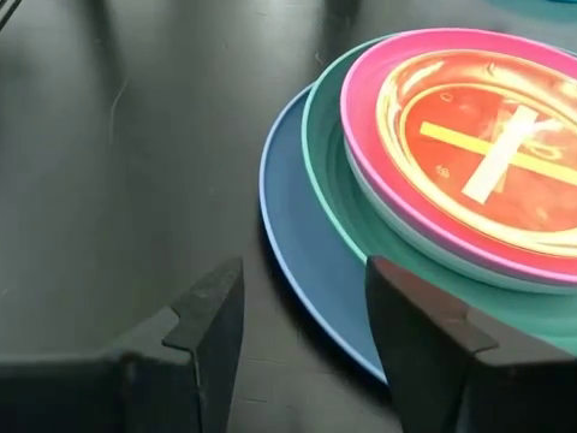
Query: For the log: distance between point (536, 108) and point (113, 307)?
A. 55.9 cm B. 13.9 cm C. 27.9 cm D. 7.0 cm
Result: C
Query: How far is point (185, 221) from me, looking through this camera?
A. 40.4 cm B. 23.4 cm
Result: B
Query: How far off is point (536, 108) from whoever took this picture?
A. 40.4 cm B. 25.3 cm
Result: B
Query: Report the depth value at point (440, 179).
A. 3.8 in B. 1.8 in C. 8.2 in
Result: C
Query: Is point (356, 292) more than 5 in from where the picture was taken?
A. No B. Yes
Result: B
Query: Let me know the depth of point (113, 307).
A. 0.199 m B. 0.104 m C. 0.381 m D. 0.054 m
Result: A
